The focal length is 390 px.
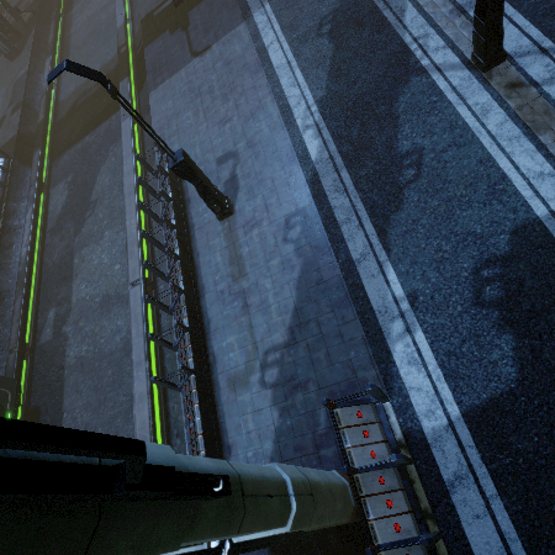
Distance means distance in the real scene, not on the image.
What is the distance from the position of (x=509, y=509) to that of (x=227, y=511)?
557 cm

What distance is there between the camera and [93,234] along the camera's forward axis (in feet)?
56.4

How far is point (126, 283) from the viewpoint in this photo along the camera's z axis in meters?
14.8

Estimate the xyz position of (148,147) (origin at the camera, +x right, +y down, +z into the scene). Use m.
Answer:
(-5.91, -5.80, 17.93)

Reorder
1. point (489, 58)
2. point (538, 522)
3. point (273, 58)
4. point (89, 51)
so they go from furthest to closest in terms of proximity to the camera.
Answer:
1. point (89, 51)
2. point (273, 58)
3. point (489, 58)
4. point (538, 522)

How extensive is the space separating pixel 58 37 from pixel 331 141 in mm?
29366

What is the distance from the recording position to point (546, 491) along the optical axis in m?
6.45

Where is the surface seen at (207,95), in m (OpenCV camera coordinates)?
(-2.79, -6.92, 15.75)

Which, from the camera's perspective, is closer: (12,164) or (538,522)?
(538,522)

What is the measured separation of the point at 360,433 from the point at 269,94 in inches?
450

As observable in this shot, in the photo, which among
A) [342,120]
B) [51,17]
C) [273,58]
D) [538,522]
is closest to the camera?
[538,522]

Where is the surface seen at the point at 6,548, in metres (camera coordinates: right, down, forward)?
(-1.24, 1.24, 1.58)

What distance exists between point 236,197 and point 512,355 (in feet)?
27.6

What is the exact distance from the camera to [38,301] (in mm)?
16827

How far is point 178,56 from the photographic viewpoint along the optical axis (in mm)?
18191

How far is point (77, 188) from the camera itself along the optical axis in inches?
773

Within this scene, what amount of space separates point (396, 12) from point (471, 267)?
8.82 meters

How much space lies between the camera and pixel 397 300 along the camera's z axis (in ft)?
29.2

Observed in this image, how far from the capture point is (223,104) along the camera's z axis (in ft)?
49.3

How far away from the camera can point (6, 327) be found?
1639 centimetres

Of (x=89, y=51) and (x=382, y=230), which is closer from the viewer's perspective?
(x=382, y=230)

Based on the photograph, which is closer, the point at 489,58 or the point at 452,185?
the point at 452,185

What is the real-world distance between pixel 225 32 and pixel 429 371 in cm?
1591
